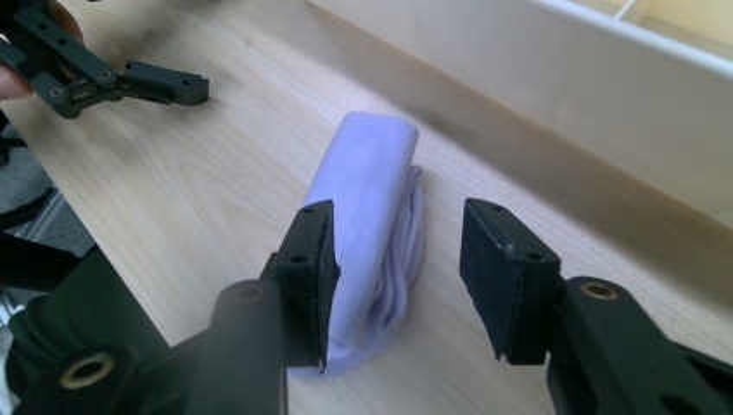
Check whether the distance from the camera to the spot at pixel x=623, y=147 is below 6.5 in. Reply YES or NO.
YES
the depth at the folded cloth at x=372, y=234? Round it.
I'd say 5 in.
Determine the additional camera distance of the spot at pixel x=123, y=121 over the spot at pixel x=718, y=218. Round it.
by 4 in
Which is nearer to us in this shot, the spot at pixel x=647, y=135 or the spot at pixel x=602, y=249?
The closer one is the spot at pixel x=647, y=135.
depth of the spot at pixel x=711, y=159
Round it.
It's 4 in away.
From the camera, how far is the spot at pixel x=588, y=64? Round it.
It's roughly 4 in from the lens.
